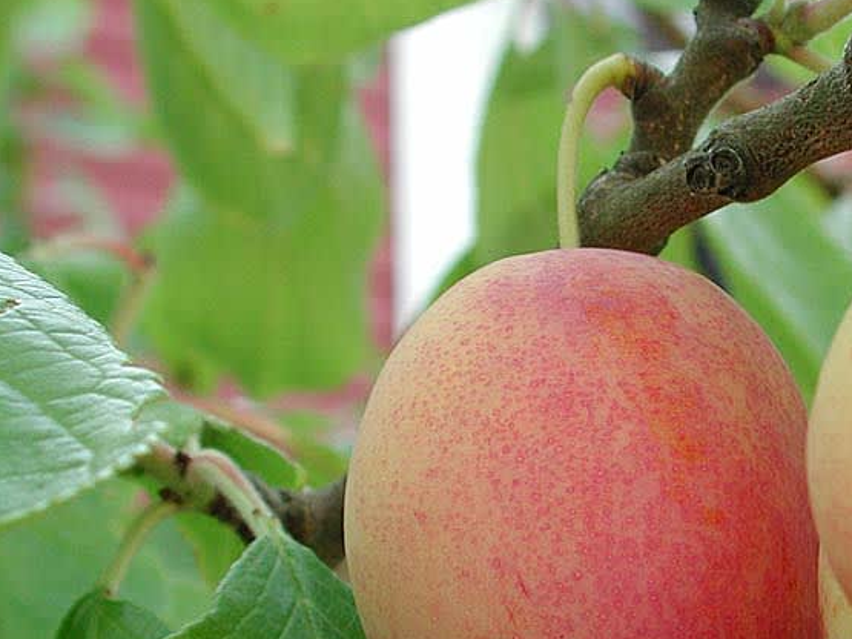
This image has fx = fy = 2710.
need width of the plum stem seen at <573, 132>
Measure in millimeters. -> 2 mm
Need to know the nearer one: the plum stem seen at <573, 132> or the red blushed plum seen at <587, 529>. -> The red blushed plum
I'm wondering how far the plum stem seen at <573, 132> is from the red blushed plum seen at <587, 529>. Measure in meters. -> 0.059 m
